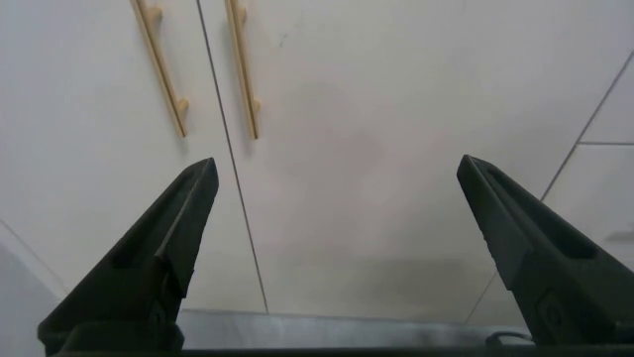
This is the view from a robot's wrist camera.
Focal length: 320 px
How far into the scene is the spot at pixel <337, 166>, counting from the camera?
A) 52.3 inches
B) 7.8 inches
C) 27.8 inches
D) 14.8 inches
D
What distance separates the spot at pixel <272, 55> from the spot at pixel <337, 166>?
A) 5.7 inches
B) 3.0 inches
A
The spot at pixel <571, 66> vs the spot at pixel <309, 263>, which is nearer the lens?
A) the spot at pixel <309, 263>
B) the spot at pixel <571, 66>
B
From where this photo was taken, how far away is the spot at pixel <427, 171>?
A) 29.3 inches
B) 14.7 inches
B
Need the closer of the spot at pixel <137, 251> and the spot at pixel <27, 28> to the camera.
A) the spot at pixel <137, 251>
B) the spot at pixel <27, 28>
A
